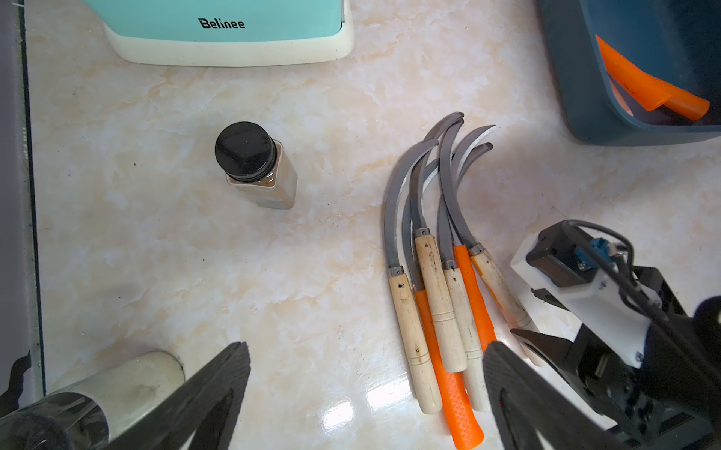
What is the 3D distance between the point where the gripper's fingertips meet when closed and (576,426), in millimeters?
62

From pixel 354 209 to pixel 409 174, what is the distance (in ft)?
0.255

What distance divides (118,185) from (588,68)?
547 millimetres

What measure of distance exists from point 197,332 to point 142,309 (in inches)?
2.31

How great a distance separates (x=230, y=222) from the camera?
10.92 inches

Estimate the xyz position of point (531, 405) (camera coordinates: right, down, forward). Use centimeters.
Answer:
(4.7, 5.0, 7.0)

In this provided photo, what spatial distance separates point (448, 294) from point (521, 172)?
0.187 m

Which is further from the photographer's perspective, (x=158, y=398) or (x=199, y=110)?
(x=199, y=110)

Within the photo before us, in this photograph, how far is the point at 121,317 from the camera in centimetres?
24.9

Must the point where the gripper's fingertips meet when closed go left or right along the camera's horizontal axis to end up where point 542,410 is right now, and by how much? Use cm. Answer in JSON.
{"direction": "right", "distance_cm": 4.7}

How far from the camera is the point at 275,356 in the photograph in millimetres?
257

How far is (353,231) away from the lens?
29.0 cm

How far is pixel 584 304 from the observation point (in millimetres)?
167

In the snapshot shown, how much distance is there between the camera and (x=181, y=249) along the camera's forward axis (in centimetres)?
26.7

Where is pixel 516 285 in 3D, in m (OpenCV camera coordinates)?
(0.180, 0.078, 0.298)

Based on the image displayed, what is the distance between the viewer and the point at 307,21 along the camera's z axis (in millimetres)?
270

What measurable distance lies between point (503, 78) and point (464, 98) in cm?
6.8

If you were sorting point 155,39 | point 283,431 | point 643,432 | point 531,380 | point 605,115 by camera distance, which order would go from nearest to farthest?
point 531,380, point 643,432, point 283,431, point 155,39, point 605,115

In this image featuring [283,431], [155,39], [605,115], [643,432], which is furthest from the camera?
[605,115]

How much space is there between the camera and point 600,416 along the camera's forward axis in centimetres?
27.8

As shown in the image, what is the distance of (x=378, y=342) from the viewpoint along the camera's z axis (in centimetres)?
26.9

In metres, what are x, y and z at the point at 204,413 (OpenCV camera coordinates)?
(-0.049, 0.058, 0.078)

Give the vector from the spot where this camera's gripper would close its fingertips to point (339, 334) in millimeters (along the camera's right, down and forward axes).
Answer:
(-25, 68, 171)

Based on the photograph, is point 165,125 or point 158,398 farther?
point 165,125

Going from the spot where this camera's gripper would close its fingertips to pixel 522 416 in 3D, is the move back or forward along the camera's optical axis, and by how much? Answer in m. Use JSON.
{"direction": "back", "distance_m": 0.019}

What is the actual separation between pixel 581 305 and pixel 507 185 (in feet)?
0.600

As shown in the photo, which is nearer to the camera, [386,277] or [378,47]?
[386,277]
